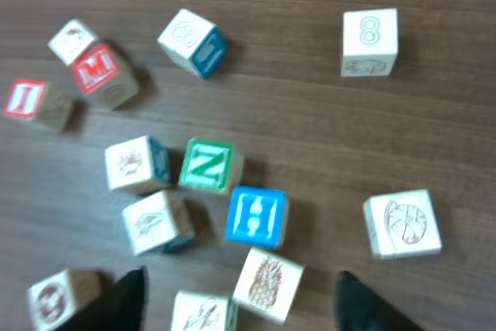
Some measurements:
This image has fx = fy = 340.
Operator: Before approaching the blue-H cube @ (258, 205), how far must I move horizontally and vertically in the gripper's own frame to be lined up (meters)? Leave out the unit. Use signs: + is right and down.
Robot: (0.01, 0.03)
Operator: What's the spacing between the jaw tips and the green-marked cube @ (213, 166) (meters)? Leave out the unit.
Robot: 0.11
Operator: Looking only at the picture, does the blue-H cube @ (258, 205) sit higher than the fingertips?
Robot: Yep
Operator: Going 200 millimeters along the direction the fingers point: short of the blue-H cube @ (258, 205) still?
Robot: Nope
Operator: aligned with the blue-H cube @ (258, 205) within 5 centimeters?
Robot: Yep
